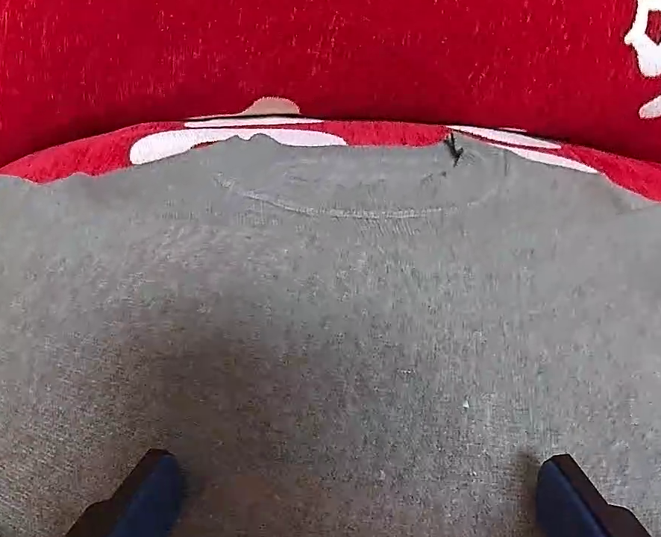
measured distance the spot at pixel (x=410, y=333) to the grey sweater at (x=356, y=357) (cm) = 2.3
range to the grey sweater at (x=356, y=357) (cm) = 15.1
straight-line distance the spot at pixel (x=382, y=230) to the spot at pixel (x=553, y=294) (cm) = 8.1
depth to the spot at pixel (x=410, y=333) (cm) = 16.1
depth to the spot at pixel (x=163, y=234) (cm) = 19.3
